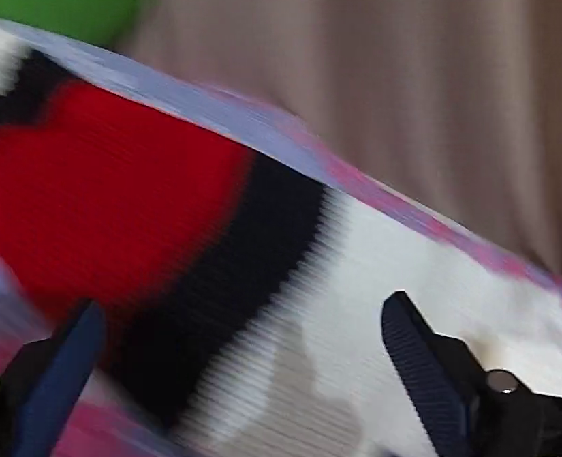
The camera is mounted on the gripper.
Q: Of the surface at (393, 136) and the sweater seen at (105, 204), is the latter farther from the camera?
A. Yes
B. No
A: B. No
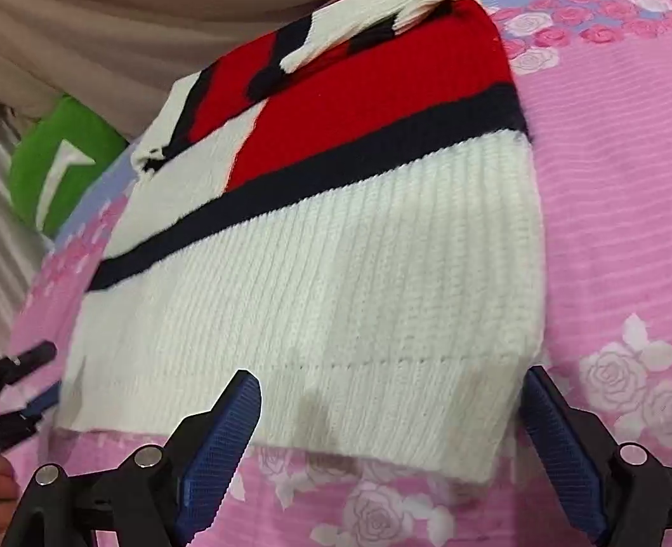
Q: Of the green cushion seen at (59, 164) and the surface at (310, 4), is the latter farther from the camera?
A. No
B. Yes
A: A. No
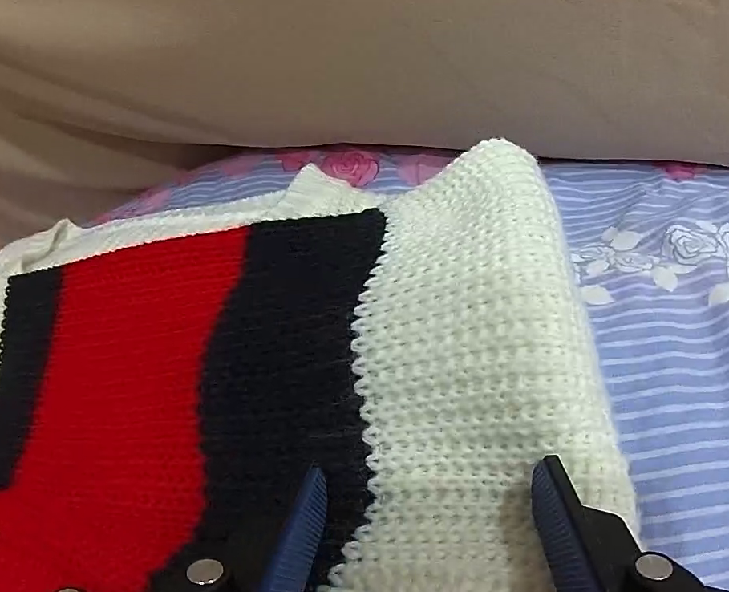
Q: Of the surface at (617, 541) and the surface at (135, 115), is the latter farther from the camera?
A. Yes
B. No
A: A. Yes
